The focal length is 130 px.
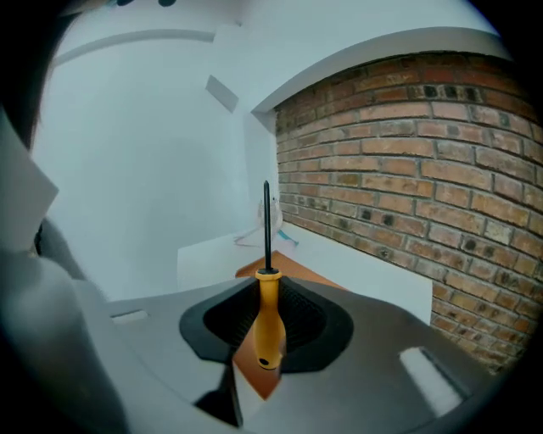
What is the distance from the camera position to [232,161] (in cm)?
68.2

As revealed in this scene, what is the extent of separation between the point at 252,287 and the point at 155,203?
0.726 metres

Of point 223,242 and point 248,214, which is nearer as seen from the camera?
point 223,242

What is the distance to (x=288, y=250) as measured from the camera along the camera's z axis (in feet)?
1.606

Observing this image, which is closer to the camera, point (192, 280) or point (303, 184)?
point (192, 280)

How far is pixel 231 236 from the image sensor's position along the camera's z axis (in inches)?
24.50

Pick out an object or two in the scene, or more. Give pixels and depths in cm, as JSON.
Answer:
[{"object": "screwdriver", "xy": [269, 323], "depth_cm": 9.5}]

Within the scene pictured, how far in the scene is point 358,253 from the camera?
423 mm

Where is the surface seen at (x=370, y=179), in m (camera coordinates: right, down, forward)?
(0.338, -0.120, 0.359)

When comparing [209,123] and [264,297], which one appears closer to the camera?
[264,297]

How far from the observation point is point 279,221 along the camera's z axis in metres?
0.691

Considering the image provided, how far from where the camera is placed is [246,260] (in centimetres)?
44.2

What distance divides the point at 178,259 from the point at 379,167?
0.802 metres

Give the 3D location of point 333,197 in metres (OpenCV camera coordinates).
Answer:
(0.262, -0.074, 0.494)

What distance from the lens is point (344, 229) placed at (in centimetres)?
48.2

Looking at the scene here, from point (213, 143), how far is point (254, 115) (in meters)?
0.279

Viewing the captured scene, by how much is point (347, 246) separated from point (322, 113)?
0.567 metres

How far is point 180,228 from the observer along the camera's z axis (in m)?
0.588
